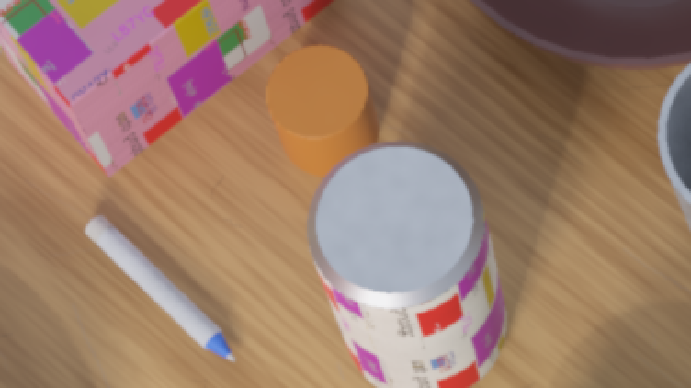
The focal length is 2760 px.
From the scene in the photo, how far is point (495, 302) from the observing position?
3.511ft

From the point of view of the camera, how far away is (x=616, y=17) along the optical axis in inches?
45.67

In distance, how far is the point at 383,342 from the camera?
104.5 cm

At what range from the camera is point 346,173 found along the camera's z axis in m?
1.022

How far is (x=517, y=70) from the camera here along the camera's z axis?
116.3 centimetres

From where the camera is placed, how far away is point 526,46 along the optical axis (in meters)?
1.166

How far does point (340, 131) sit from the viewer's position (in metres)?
1.117

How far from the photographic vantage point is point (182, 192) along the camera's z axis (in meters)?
1.161
